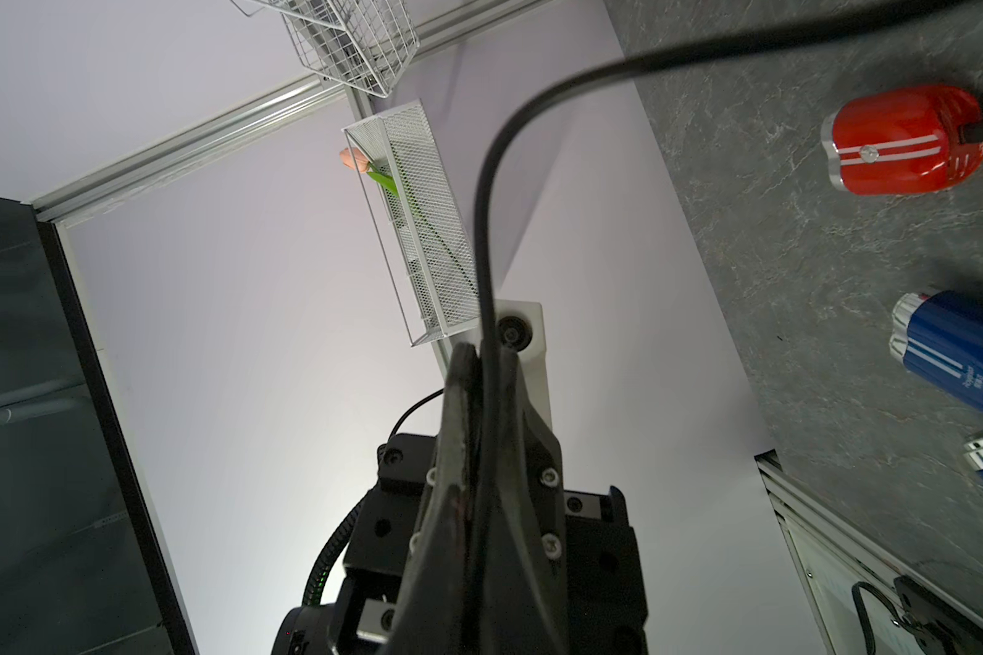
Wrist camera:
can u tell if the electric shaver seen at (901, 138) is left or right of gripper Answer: Right
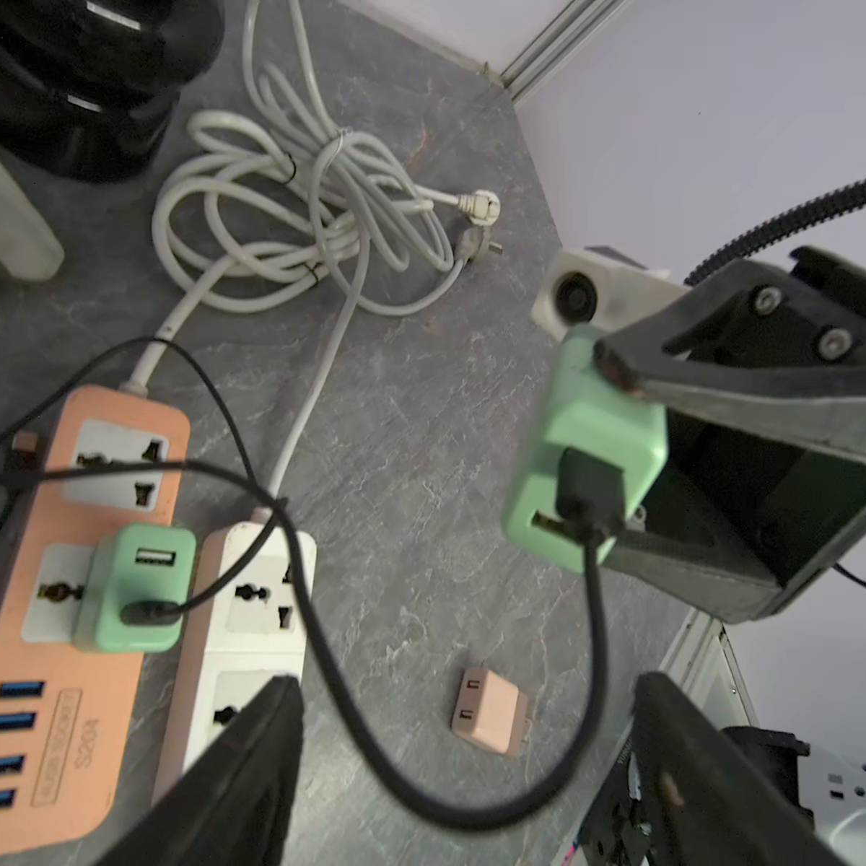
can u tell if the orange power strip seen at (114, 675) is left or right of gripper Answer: Left
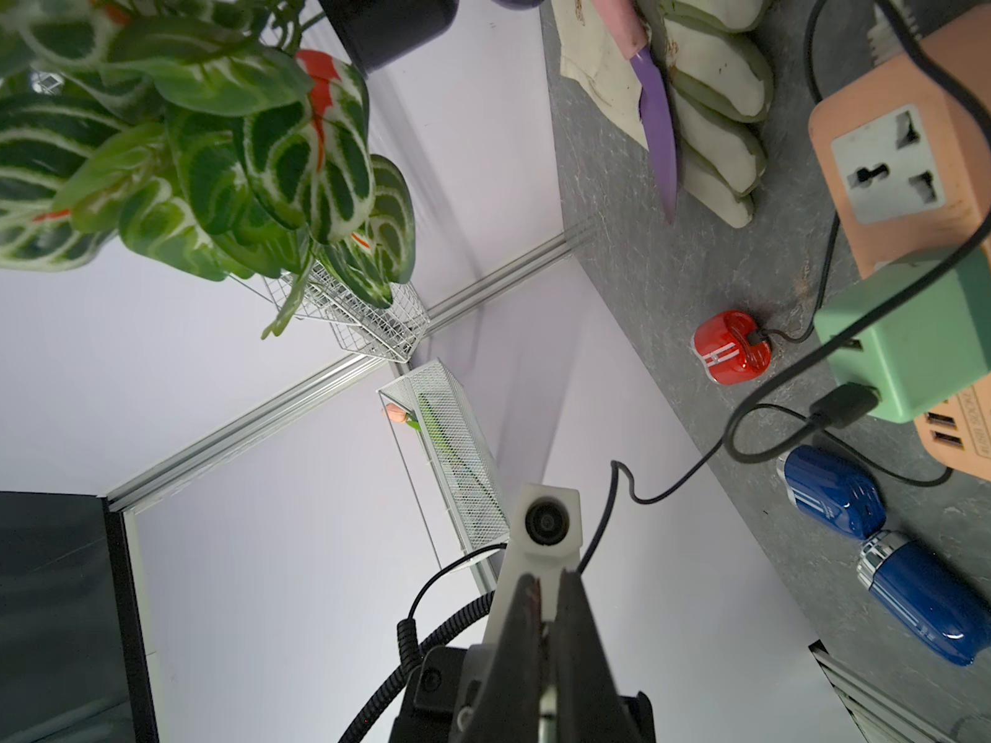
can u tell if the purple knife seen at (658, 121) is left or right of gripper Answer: Right
